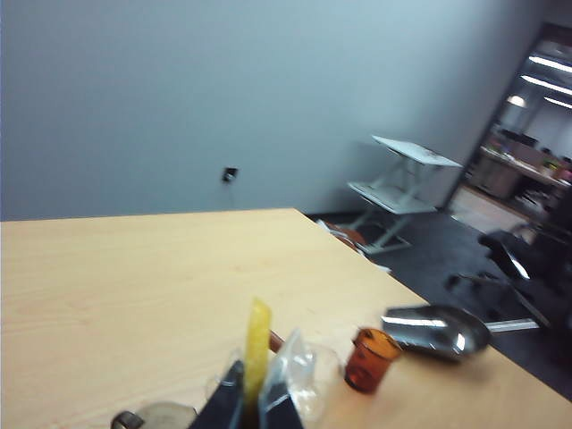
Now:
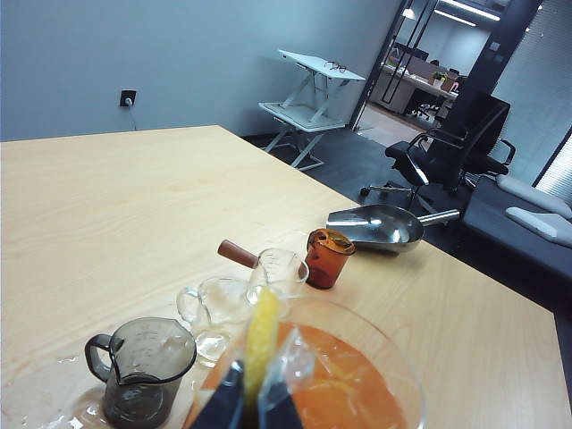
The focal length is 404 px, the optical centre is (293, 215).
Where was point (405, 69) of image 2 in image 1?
[509, 155]
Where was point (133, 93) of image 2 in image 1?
[233, 170]
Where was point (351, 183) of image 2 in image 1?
[439, 269]
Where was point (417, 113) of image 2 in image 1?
[523, 199]
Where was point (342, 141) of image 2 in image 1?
[433, 224]
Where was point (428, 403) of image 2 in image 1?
out of view
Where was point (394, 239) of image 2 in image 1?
[458, 347]
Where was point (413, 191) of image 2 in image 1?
[510, 285]
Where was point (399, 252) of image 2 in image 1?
[461, 361]
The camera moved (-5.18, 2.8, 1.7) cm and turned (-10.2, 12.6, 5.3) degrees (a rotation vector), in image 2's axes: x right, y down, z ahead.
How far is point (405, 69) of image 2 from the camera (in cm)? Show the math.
Same point in image 1: (509, 155)
Lens distortion: small
Corrected for the turn = (509, 155) rotated by (10.2, -12.6, -5.3) degrees = (403, 72)
Parallax in y = 72 - 69 = 3 px, too small to triangulate
Estimated depth ≈ 501.5 cm
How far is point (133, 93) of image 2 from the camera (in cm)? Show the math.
Same point in image 1: (233, 170)
Lens distortion: small
Corrected for the turn = (233, 170) rotated by (10.2, -12.6, -5.3) degrees = (125, 100)
Parallax in x = 125 - 133 = -8 px, too small to triangulate
Estimated depth ≈ 209.8 cm
